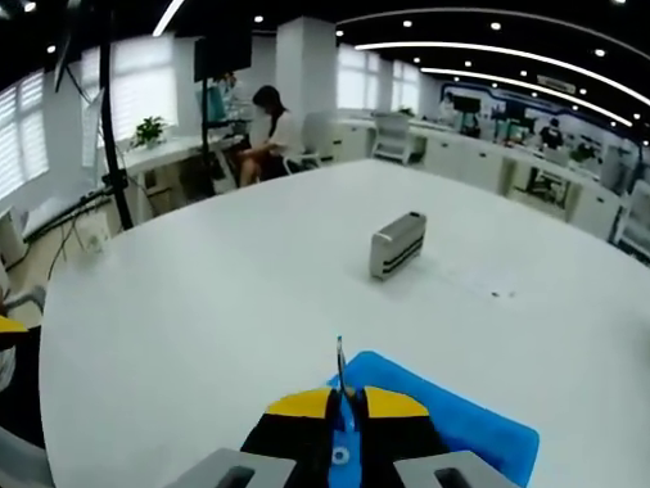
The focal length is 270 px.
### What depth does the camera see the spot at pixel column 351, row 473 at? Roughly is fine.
15 cm.

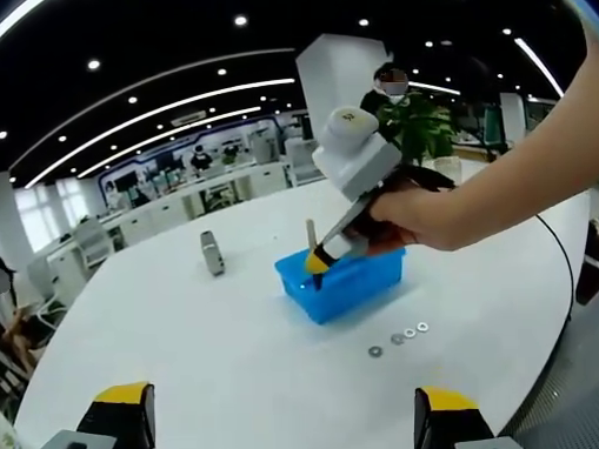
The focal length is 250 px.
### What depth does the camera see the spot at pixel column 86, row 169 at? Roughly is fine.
430 cm.

